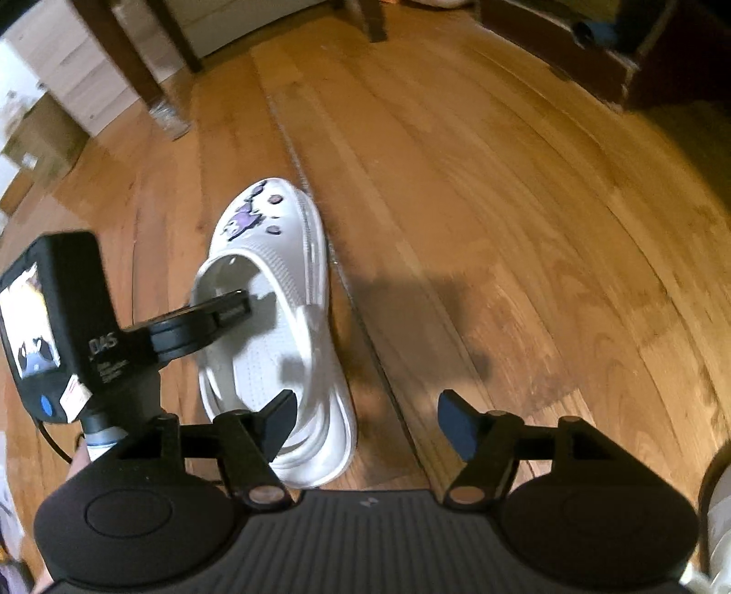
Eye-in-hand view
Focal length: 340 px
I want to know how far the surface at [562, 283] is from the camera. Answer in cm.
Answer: approx. 26.3 cm
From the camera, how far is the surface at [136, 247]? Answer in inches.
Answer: approx. 16.0 in
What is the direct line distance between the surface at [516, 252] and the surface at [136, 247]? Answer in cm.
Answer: approx. 49.4 cm
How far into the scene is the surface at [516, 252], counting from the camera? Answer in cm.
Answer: approx. 28.3 cm
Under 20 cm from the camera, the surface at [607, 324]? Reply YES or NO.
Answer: NO
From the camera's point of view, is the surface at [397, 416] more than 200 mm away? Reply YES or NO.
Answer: YES
